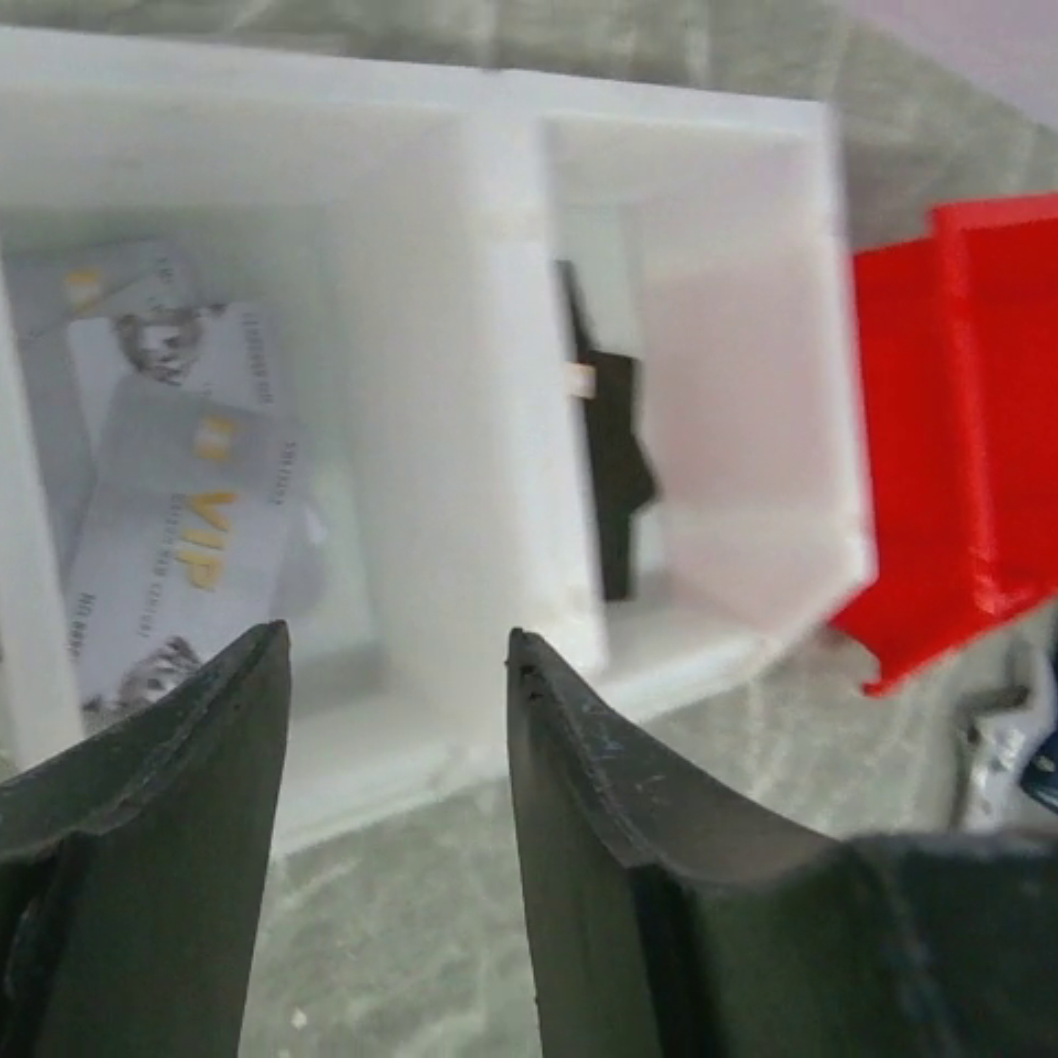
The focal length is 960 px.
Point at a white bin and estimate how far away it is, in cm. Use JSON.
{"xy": [371, 192], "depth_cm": 24.5}
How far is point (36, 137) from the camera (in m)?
0.19
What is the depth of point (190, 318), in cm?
25.2
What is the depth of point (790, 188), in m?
0.28
